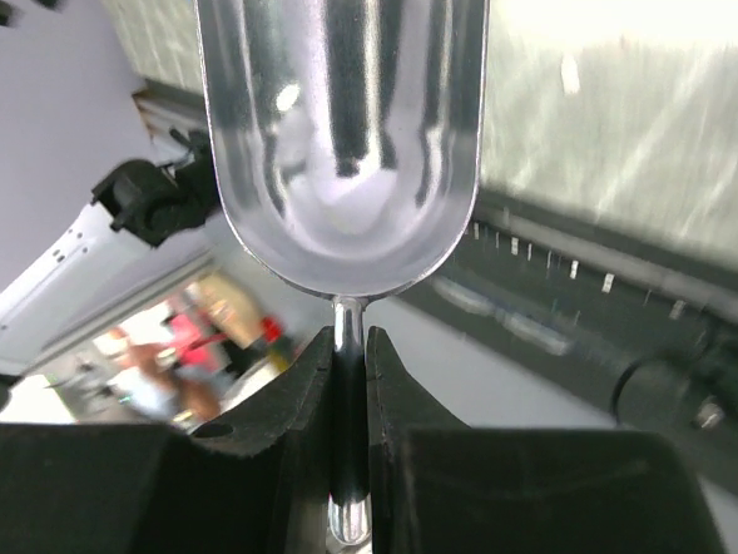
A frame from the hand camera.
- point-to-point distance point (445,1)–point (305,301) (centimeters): 59.8
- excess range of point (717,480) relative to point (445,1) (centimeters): 19.2
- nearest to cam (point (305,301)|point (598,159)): point (598,159)
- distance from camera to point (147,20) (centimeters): 56.6
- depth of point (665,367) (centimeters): 27.9
